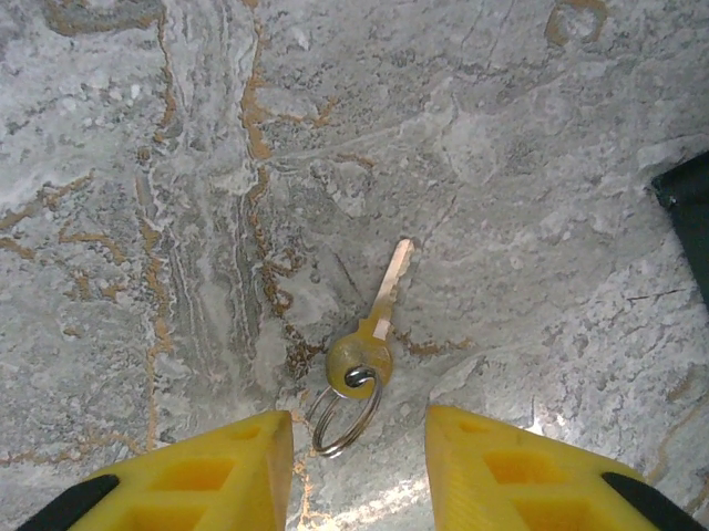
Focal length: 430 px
- Give me the depth of the key located at [379, 315]. [mm] Reply in plain English.
- 101 millimeters from the camera.
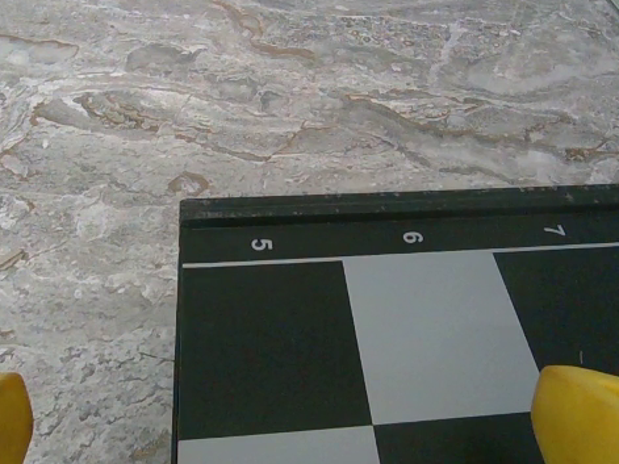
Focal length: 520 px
- Give me the depth of the checkerboard located at [434, 346]. [mm] Reply in plain English.
- 121 millimeters from the camera.
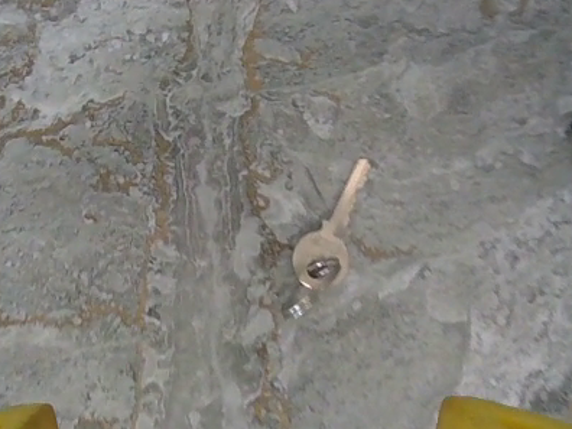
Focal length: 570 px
- Give me the depth of the key located at [328, 237]. [mm] Reply in plain English.
- 162 millimeters from the camera.
